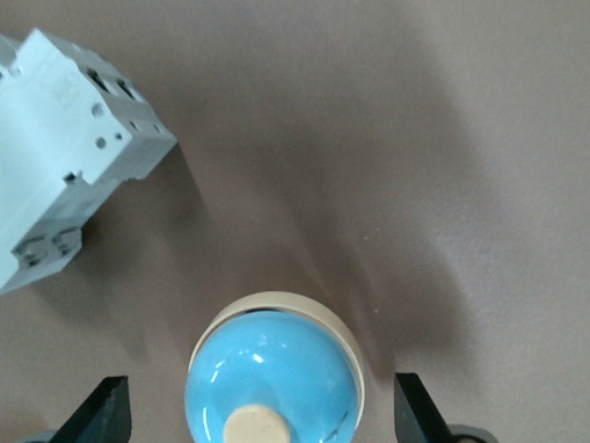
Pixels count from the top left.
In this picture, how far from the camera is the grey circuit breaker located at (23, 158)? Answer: Approx. 133 mm.
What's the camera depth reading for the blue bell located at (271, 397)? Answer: Approx. 131 mm.
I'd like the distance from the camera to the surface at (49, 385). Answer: Approx. 183 mm.
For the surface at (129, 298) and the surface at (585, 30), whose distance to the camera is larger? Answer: The surface at (129, 298).
